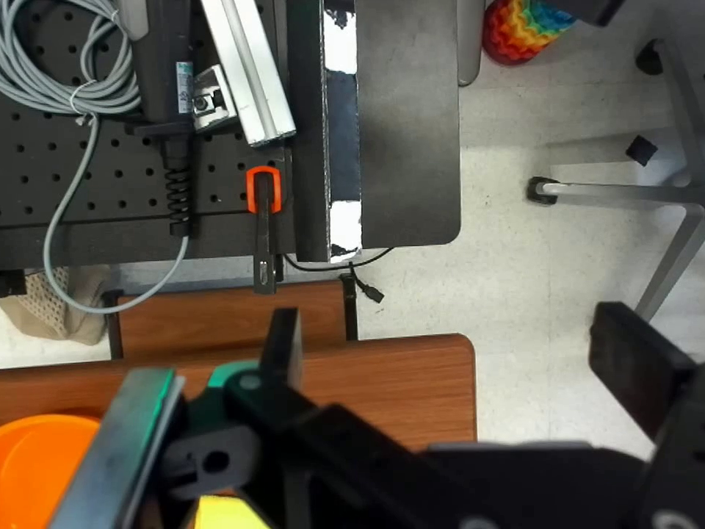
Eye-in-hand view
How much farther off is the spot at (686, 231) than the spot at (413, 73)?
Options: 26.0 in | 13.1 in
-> 26.0 in
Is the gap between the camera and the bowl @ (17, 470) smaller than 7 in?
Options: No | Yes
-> No
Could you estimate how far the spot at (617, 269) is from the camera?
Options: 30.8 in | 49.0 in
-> 49.0 in
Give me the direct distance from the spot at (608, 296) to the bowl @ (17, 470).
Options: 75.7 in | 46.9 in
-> 46.9 in
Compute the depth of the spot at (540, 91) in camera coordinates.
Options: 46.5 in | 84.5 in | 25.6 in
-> 46.5 in
